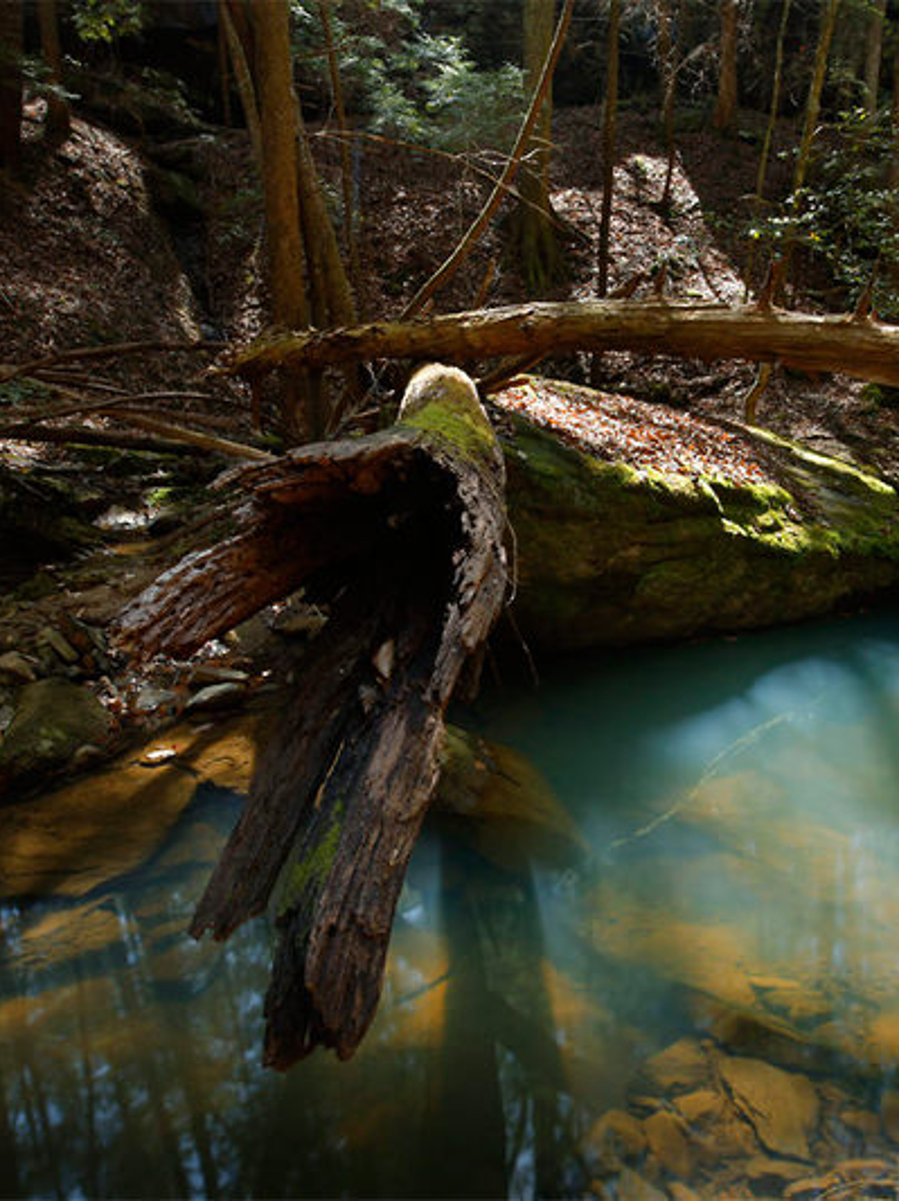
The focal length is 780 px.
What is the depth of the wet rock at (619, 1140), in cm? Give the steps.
Endpoints: (583, 1140), (647, 1140)
Real size ≈ 19.8 cm
Apparent size = 647 − 583 = 64 px
Depth = focal length × real size ÷ apparent size = 780 × 19.8 ÷ 64 = 241.3 cm
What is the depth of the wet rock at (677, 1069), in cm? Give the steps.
Endpoints: (649, 1083), (709, 1053)
Real size ≈ 22.9 cm
Apparent size = √((709 − 649)² + (1083 − 1053)²) = 67 px
Depth = focal length × real size ÷ apparent size = 780 × 22.9 ÷ 67 = 266.6 cm
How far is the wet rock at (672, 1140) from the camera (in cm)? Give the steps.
Endpoints: (660, 1109), (678, 1179)
Real size ≈ 22.3 cm
Apparent size = √((678 − 660)² + (1179 − 1109)²) = 72 px
Depth = focal length × real size ÷ apparent size = 780 × 22.3 ÷ 72 = 241.6 cm
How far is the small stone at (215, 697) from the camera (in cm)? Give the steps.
Endpoints: (184, 703), (246, 689)
Real size ≈ 40.1 cm
Apparent size = √((246 − 184)² + (703 − 689)²) = 64 px
Depth = focal length × real size ÷ apparent size = 780 × 40.1 ÷ 64 = 488.7 cm
